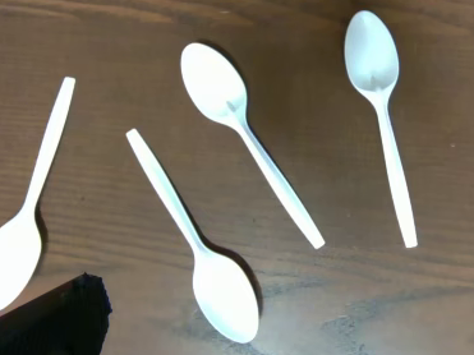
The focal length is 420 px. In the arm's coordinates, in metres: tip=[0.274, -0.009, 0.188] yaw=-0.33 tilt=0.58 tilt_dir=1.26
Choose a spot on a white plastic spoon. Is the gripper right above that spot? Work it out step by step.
White plastic spoon: at (372, 56)
Going straight down, the gripper lands at: (298, 234)
Offset right in the picture ≈ 0.051 m
Offset up in the picture ≈ 0.126 m
Picture right, in the arm's axes = (cos(yaw), sin(yaw)) = (cos(-0.33), sin(-0.33)) = (0.946, -0.324)
Picture up, in the arm's axes = (-sin(yaw), cos(yaw)) = (0.324, 0.946)
Move = offset right × picture right + offset up × picture up = 0.051 × (0.946, -0.324) + 0.126 × (0.324, 0.946) = (0.089, 0.103) m
New position = tip + move = (0.274, -0.009) + (0.089, 0.103) = (0.363, 0.094) m
Distance to move = √(0.089² + 0.103²) = 0.136 m
Lined up (within 0.02 m)? 0.136 ≥ 0.02, so no
